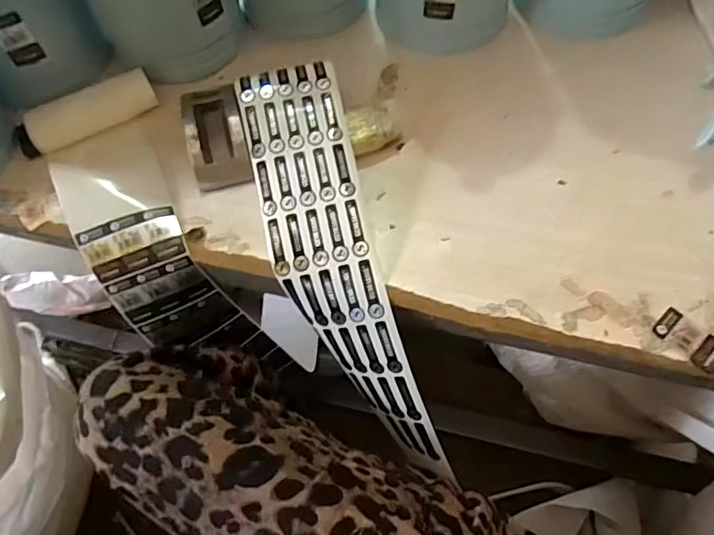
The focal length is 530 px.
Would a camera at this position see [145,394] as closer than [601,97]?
Yes

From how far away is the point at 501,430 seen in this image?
84.1cm

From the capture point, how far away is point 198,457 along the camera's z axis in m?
0.436

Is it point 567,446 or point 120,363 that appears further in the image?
point 567,446

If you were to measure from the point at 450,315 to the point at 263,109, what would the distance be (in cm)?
26.7

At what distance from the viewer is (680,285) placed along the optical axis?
0.455 metres

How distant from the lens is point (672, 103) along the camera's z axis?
554 millimetres

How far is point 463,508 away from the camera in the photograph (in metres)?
0.471

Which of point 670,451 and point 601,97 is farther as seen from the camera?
point 670,451

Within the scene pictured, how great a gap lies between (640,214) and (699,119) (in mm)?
138

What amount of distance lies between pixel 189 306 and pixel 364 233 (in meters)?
0.207

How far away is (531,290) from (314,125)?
0.254 meters

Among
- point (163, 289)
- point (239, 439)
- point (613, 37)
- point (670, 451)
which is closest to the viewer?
point (239, 439)

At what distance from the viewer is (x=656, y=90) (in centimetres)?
56.1

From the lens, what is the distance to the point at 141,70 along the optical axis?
0.577 m

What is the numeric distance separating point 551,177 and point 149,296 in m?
0.417

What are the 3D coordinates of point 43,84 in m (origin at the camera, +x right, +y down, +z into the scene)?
(-0.348, -0.204, 0.585)

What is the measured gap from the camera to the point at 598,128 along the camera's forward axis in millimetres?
545

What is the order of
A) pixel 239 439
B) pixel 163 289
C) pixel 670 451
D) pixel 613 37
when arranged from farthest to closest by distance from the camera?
pixel 670 451 > pixel 613 37 > pixel 163 289 > pixel 239 439

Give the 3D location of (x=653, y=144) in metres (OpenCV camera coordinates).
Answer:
(0.297, -0.123, 0.528)

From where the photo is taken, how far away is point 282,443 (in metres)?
0.459

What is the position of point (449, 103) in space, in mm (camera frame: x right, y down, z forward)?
(101, -181, 578)

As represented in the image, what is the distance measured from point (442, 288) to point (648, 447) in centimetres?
55.3
